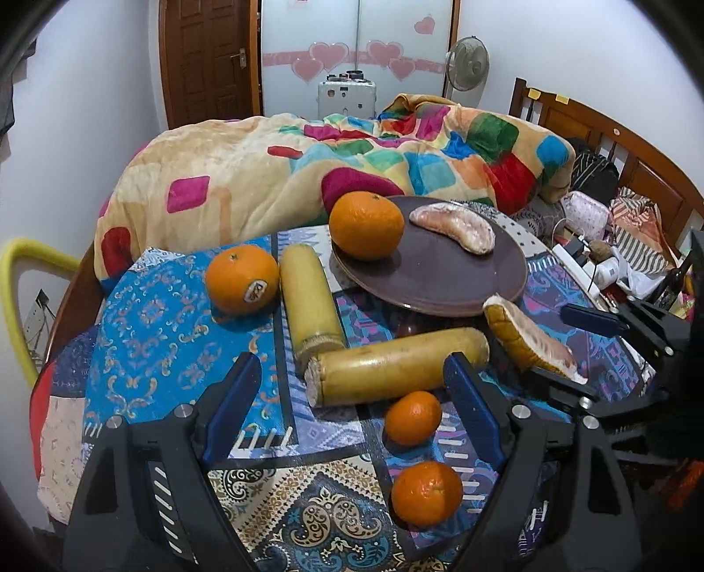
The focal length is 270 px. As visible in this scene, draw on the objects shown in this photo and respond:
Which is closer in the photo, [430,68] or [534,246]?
[534,246]

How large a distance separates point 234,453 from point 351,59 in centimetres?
218.4

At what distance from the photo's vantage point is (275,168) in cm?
48.5

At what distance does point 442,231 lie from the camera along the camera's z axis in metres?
0.288

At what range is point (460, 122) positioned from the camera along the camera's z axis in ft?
2.176

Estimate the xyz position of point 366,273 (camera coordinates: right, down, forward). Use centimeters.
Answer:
(1.2, -0.9, 23.3)

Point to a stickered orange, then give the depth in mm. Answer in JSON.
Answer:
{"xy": [242, 279], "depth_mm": 186}

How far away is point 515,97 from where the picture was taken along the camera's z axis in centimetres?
114.6

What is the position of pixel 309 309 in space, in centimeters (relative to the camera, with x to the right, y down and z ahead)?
(-2.9, 1.7, 18.0)

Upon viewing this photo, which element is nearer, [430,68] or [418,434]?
[418,434]

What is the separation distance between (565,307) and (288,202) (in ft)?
1.345

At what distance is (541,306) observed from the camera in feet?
0.721

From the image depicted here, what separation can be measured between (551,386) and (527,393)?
0.041m

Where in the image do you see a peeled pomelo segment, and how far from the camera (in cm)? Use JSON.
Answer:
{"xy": [453, 226], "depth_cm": 28.0}

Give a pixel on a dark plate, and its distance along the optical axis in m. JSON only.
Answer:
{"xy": [440, 281], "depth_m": 0.234}

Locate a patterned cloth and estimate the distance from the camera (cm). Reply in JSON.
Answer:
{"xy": [167, 317], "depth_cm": 20.5}

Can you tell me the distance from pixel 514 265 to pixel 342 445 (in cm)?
22.4

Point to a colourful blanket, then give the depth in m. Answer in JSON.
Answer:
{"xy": [307, 167], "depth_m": 0.440}

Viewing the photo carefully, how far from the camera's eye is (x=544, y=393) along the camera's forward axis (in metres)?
0.126

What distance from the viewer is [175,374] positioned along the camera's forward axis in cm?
16.5

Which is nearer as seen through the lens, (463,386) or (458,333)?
(463,386)

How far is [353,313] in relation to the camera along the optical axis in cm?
21.3

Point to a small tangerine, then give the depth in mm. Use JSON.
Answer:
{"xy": [413, 417], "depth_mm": 126}
